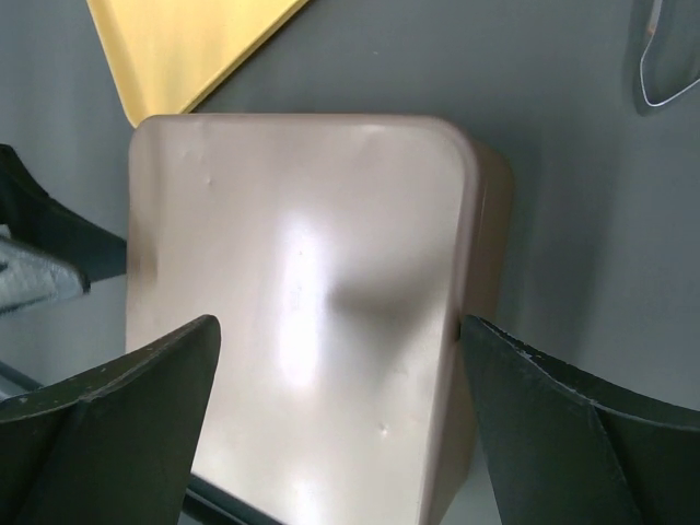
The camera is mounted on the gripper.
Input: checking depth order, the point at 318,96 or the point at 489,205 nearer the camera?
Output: The point at 489,205
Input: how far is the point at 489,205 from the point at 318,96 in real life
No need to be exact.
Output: About 13 centimetres
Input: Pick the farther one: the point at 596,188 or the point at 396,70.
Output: The point at 396,70
